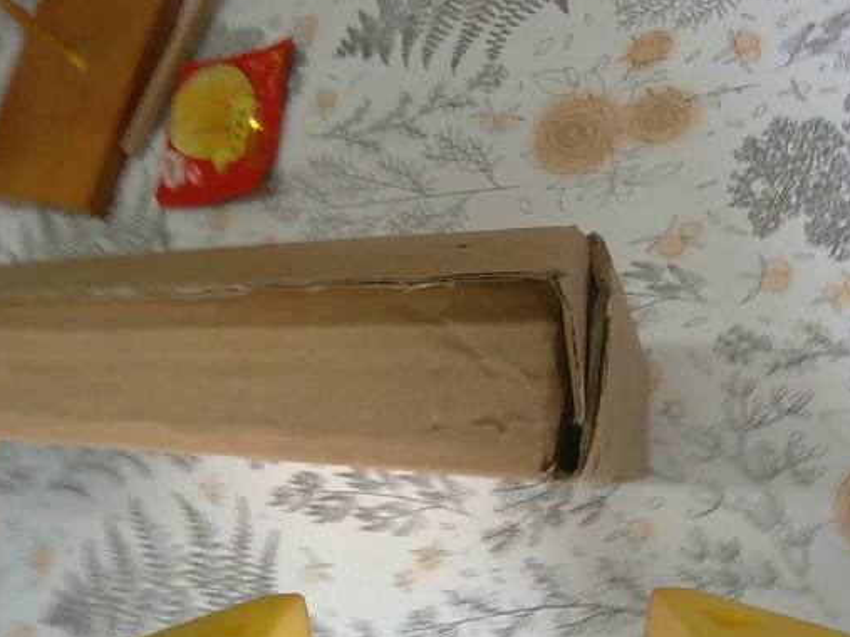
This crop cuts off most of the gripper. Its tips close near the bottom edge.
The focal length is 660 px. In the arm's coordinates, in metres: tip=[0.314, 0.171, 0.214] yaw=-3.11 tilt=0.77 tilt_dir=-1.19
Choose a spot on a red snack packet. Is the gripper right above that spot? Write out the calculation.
Red snack packet: at (225, 123)
Going straight down, the gripper lands at: (626, 577)
Gap right in the picture ≈ -0.210 m
Gap up in the picture ≈ 0.262 m
Picture right, in the arm's axes = (cos(yaw), sin(yaw)) = (cos(-3.11), sin(-3.11)) = (-1.000, -0.032)
Picture up, in the arm's axes = (-sin(yaw), cos(yaw)) = (0.032, -1.000)
Move = gap right * picture right + gap up * picture up = -0.210 * (-1.000, -0.032) + 0.262 * (0.032, -1.000) = (0.218, -0.255) m
Goal = tip + move = (0.314, 0.171) + (0.218, -0.255) = (0.532, -0.084) m
Length of the move = sqrt(0.218^2 + (-0.255)^2) = 0.335 m
Lined up (within 0.02 m)? 0.335 >= 0.02, so no
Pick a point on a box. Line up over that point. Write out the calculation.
Box: at (483, 354)
Going straight down, the gripper lands at: (626, 577)
Gap right in the picture ≈ -0.006 m
Gap up in the picture ≈ 0.049 m
Picture right, in the arm's axes = (cos(yaw), sin(yaw)) = (cos(-3.11), sin(-3.11)) = (-1.000, -0.032)
Picture up, in the arm's axes = (-sin(yaw), cos(yaw)) = (0.032, -1.000)
Move = gap right * picture right + gap up * picture up = -0.006 * (-1.000, -0.032) + 0.049 * (0.032, -1.000) = (0.008, -0.049) m
Goal = tip + move = (0.314, 0.171) + (0.008, -0.049) = (0.322, 0.122) m
Length of the move = sqrt(0.008^2 + (-0.049)^2) = 0.050 m
Already lined up (within 0.02 m)? 0.050 >= 0.02, so no
